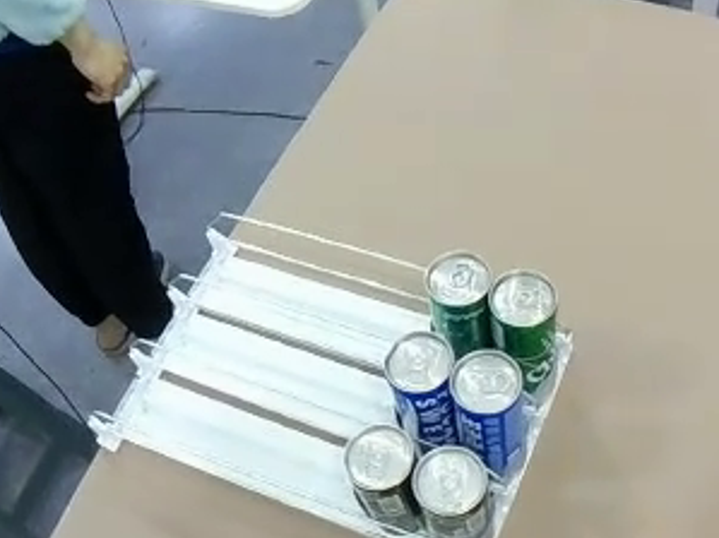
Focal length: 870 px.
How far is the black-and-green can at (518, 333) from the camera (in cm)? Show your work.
Real size ≈ 4.7 cm
Edges: (491, 333), (554, 333)
Size in pixels = 554 - 491 = 63 px
Depth = focal length * real size / size in pixels = 870 * 4.7 / 63 = 64.9 cm
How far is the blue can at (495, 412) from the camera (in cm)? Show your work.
Real size ≈ 4.9 cm
Edges: (456, 415), (524, 411)
Size in pixels = sqrt((524 - 456)^2 + (415 - 411)^2) = 68 px
Depth = focal length * real size / size in pixels = 870 * 4.9 / 68 = 62.7 cm
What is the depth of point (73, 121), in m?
1.215
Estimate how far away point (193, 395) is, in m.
0.789
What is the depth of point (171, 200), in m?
2.146
